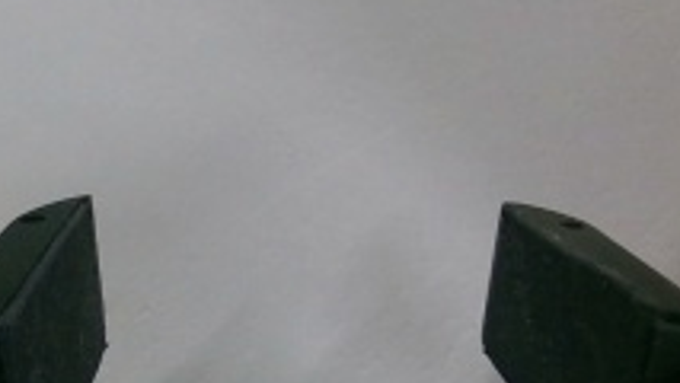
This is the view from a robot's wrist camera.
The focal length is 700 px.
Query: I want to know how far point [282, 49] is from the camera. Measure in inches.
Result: approx. 7.0in
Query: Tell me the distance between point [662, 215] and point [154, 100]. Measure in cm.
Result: approx. 11.5cm
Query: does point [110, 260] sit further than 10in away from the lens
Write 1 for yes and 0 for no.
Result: 0
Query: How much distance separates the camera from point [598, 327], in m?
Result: approx. 0.070m
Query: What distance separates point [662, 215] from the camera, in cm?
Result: approx. 15.4cm
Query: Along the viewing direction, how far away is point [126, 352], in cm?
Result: approx. 12.6cm
